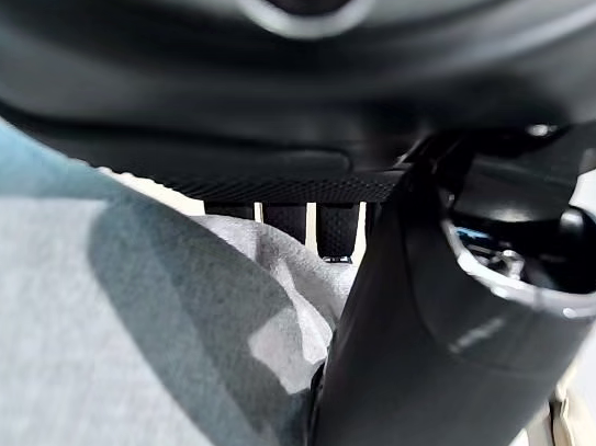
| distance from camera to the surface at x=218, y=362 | 8.2 cm. |
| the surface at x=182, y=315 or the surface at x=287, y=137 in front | The surface at x=287, y=137. |
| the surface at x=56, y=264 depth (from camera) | 7.9 cm. |
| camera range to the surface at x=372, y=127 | 5.4 cm. |
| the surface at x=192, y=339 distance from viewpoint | 8.3 cm. |
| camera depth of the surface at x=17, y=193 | 8.4 cm. |
